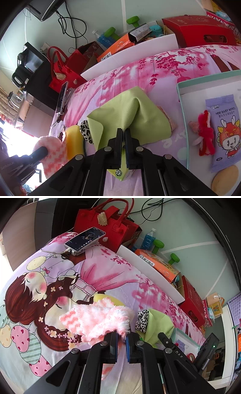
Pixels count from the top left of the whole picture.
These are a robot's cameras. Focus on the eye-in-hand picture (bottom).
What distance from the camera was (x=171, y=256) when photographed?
49.8cm

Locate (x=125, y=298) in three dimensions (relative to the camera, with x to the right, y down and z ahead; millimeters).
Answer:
(15, -10, 271)

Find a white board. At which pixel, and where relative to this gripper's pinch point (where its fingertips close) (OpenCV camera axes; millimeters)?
(150, 272), offset (136, -165, 247)

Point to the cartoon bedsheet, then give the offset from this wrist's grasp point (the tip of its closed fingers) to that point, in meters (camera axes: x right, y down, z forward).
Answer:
(105, 276), offset (-0.044, -0.112, 0.143)

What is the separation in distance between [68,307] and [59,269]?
0.11 m

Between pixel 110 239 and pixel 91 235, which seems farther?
pixel 110 239

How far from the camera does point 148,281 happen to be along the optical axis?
0.36 meters

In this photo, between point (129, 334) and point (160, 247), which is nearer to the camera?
point (129, 334)

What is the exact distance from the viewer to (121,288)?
281 mm

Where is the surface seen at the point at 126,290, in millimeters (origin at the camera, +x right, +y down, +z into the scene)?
(20, -35, 286)

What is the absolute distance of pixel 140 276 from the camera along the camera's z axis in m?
0.35

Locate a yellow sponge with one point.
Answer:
(113,300)

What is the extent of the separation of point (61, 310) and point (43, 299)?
0.182ft

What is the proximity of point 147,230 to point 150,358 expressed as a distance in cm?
68.6

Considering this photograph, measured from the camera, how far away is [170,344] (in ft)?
0.55

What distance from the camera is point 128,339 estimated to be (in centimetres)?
8.6

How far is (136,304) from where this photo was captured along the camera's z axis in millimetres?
281

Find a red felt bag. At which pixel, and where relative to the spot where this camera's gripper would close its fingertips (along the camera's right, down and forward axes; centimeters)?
(104, 223), offset (-7.1, -38.5, 17.2)

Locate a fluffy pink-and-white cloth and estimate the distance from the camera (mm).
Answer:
(96,318), 119 mm

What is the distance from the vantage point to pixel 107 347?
7.3 centimetres

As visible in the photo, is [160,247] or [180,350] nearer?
[180,350]

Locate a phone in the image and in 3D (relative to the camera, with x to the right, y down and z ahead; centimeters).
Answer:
[85,238], at (-12.7, -23.0, 26.5)

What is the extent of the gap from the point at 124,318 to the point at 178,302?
1.408 feet
